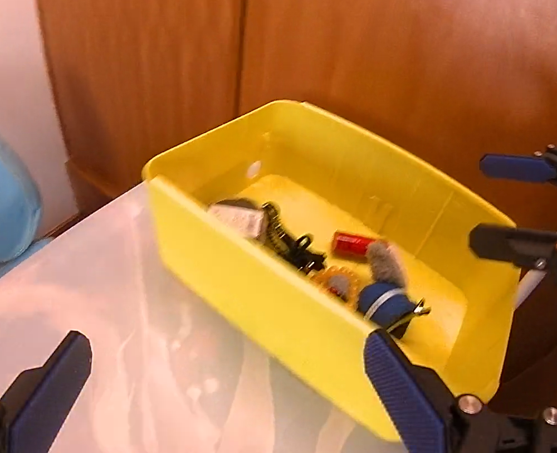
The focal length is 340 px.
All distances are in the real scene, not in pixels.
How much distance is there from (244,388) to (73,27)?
88.3 cm

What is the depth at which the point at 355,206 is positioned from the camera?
440mm

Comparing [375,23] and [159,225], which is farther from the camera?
[375,23]

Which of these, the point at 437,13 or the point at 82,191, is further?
the point at 82,191

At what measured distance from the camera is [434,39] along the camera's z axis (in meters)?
0.337

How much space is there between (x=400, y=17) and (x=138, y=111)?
1.881ft

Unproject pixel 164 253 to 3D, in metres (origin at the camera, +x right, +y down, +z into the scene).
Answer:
(-0.117, 0.028, 0.336)

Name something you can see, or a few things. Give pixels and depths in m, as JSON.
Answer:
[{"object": "bin", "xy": [285, 321], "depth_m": 0.250}]

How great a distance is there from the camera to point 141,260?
0.352 meters

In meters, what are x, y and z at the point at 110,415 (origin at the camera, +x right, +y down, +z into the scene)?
(-0.137, 0.161, 0.232)

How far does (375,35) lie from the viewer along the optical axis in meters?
0.377

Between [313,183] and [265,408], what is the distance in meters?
0.298

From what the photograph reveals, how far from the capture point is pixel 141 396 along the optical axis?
0.822 feet

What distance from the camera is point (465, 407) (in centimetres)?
6.8

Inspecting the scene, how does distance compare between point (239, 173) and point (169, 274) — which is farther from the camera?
point (239, 173)

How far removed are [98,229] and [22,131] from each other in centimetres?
82.0

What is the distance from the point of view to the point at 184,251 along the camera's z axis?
0.980 ft

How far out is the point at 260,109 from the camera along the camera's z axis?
38.4cm
